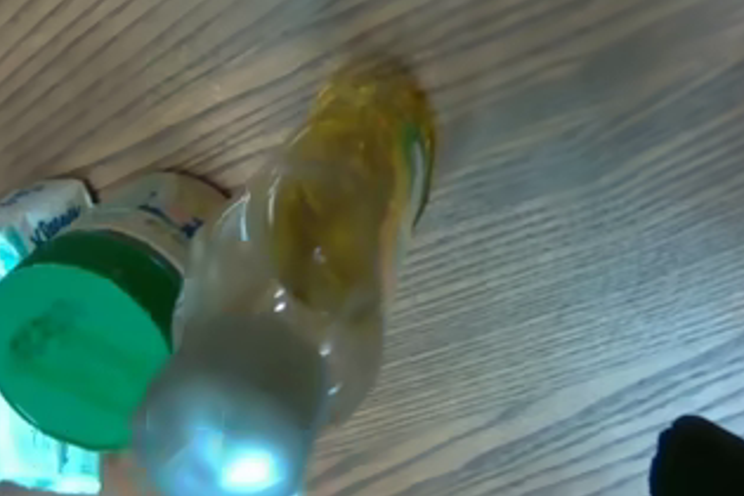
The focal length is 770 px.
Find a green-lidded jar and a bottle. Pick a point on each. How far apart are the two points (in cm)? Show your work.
Green-lidded jar: at (79, 305), depth ≈ 22.5 cm
Bottle: at (275, 364), depth ≈ 12.9 cm
Difference in the image plane ≈ 6.0 cm
Depth difference = 22.5 − 12.9 = 9.6 cm
Straight-line distance = √(difference in the image plane² + depth difference²) = √(6.0² + 9.6²) = 11.3 cm
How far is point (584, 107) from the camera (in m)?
0.250
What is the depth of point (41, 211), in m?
0.281
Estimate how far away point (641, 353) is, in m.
0.272
